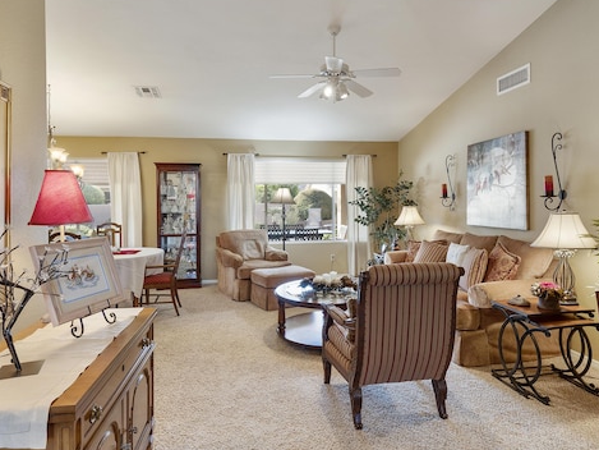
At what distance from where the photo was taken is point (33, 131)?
6.81 feet

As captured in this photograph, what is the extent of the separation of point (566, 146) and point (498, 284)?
144 cm

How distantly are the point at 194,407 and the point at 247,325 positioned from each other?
1.81 meters

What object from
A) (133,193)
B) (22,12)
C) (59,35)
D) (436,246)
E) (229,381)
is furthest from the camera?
(133,193)

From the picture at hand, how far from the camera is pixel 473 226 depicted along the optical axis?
200 inches

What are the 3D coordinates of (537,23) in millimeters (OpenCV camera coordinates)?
(2333, -1976, 3960)

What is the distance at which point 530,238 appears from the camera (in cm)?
416

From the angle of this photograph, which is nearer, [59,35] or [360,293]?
[360,293]

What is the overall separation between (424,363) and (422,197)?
168 inches

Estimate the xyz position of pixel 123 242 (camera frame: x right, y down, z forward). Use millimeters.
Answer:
(-2703, 258, 6415)

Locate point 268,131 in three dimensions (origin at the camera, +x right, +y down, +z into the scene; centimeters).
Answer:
(-48, -150, 654)

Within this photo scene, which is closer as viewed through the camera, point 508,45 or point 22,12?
point 22,12

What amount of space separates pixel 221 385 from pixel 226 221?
3898 mm

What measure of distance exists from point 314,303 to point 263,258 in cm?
270

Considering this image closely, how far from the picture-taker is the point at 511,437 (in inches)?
95.2

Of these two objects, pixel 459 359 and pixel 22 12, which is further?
pixel 459 359

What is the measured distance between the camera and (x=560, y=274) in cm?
359

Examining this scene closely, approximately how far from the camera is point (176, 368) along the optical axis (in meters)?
3.45

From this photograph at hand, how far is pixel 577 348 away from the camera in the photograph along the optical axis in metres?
3.64

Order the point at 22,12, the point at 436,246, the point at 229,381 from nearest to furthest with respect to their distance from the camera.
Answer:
the point at 22,12 → the point at 229,381 → the point at 436,246

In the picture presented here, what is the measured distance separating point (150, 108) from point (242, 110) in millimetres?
1218

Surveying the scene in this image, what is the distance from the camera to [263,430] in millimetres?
2537

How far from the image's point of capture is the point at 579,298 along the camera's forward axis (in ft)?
11.8
